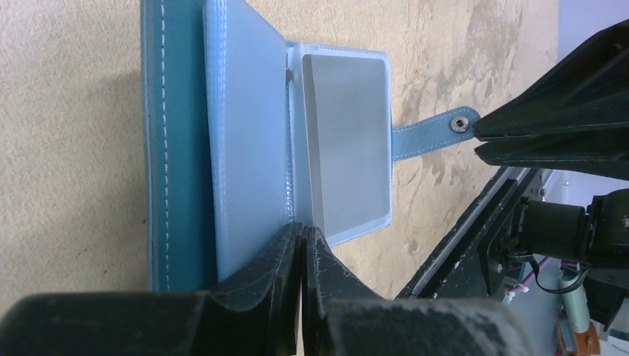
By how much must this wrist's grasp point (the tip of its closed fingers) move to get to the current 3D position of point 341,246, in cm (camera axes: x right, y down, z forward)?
(2.1, 1.5, 3.9)

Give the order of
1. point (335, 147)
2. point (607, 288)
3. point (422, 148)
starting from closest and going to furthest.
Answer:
point (335, 147)
point (422, 148)
point (607, 288)

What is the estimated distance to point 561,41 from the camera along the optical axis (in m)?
0.485

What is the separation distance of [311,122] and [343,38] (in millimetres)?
60

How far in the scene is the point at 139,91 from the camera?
0.352 feet

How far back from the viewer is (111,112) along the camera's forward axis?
103mm

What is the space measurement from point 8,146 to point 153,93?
4.7cm

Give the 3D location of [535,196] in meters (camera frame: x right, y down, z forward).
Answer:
(0.291, 0.022, 0.426)

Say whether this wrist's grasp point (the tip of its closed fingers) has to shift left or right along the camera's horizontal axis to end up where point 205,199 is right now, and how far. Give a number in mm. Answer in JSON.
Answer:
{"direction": "left", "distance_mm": 24}

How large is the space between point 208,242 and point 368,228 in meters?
0.106

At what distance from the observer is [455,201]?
0.289 meters

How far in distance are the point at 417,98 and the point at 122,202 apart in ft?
0.634

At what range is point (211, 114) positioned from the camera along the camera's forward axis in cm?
8.5

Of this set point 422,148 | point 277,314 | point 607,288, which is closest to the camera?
point 277,314

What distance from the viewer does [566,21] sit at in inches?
18.78

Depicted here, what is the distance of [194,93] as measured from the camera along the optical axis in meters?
0.084

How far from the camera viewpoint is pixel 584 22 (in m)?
0.475

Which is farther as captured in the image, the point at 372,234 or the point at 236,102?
the point at 372,234

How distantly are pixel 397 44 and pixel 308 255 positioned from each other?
0.160m

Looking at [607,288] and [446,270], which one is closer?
[446,270]

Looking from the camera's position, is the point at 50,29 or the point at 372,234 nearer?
the point at 50,29

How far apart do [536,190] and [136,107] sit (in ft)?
1.576

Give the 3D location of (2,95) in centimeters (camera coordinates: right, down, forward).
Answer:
(-8.5, -2.3, 8.6)

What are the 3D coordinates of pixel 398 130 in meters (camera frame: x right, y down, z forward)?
(0.049, -0.030, 0.194)

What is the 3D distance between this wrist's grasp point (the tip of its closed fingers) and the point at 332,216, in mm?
18

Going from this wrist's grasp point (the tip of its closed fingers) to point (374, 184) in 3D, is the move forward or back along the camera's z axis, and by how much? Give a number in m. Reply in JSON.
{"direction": "forward", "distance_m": 0.029}

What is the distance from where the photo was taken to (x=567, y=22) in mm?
478
